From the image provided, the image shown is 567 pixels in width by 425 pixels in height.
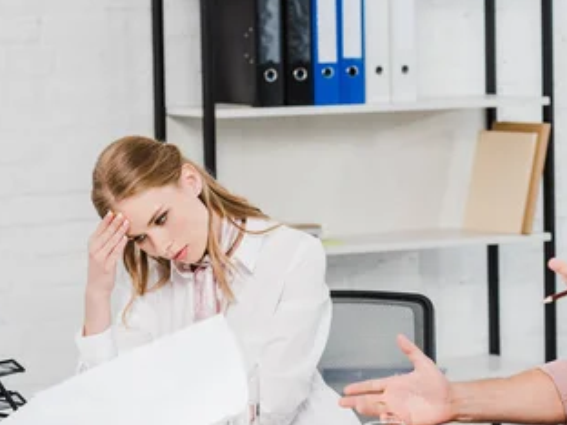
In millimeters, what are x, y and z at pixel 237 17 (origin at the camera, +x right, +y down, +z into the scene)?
(-106, -449, 3864)

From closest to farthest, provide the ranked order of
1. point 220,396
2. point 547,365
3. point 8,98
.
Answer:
point 220,396 < point 547,365 < point 8,98

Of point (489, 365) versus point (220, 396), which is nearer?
point (220, 396)

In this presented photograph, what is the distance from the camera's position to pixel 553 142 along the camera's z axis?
13.9 ft

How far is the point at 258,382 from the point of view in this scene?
282cm

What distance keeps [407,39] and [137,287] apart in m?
1.10

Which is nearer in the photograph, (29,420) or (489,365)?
(29,420)

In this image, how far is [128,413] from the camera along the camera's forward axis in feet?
7.14

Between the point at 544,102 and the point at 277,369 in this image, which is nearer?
the point at 277,369

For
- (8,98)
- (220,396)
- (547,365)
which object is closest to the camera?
(220,396)

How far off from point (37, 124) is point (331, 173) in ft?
2.54

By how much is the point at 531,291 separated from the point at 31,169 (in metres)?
1.41

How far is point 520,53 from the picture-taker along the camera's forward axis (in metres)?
4.40

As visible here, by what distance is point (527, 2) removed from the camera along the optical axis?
4400mm

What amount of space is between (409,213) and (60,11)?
3.45 feet

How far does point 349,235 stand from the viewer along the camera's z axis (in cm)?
424

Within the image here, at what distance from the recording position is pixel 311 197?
13.8 feet

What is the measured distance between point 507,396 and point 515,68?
1.84m

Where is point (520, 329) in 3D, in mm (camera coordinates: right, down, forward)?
(639, 316, 4481)

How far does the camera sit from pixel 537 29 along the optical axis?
441 cm

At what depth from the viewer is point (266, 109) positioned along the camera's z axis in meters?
3.82

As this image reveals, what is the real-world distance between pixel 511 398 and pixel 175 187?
78 cm

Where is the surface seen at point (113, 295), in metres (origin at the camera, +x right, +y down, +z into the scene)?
(-0.34, 0.17, 3.38)
